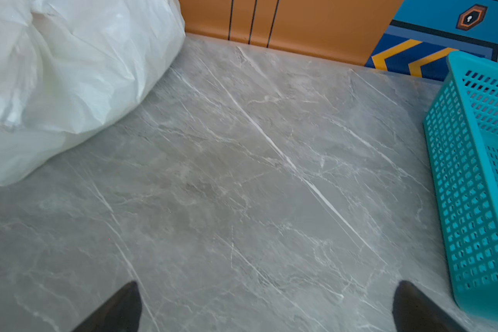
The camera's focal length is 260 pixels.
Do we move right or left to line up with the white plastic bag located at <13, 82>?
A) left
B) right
A) left
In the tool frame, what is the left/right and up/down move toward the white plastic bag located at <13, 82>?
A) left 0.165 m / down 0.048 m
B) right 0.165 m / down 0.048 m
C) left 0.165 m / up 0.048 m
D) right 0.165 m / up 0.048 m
C) left 0.165 m / up 0.048 m
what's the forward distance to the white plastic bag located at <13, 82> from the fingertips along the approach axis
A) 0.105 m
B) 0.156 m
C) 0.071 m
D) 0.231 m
A) 0.105 m
